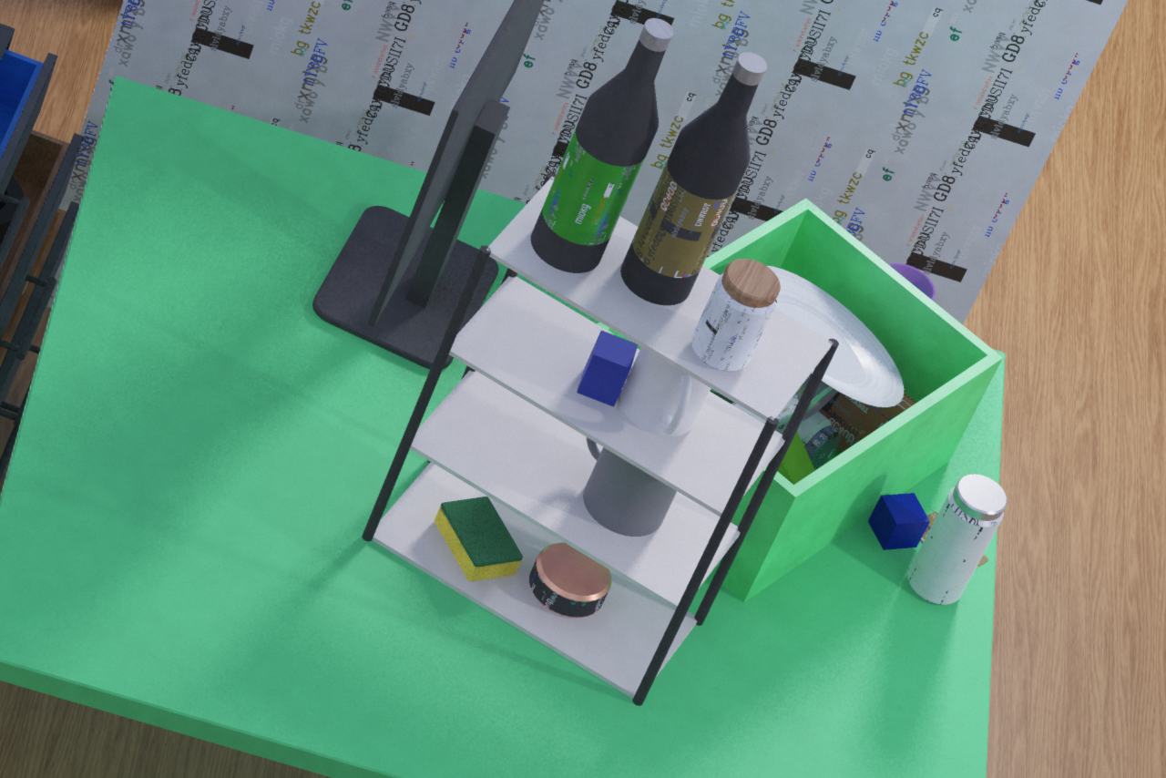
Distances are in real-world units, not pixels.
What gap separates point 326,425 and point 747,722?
1.863 feet

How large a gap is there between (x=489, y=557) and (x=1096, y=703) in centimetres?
137.6

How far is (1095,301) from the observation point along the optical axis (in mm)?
6907

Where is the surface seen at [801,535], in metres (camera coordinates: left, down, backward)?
(-0.239, 0.160, -5.320)

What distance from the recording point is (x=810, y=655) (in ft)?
17.363

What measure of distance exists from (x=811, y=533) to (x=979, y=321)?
59.12 inches

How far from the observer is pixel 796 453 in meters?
5.404

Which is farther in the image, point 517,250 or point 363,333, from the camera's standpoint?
point 363,333

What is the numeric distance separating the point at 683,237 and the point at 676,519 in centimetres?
39.8

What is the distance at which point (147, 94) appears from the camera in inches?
220.88

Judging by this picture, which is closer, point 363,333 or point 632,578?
point 632,578

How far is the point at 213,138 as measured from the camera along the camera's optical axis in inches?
220.12

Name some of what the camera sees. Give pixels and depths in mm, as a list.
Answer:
- jar (736, 314): 4848 mm

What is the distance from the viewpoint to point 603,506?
5.101 metres

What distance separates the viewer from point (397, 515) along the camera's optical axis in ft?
17.183

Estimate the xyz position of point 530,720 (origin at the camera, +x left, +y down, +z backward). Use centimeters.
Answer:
(5.5, 34.7, -508.9)

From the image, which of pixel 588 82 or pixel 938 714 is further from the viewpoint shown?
pixel 588 82

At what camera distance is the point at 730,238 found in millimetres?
6038
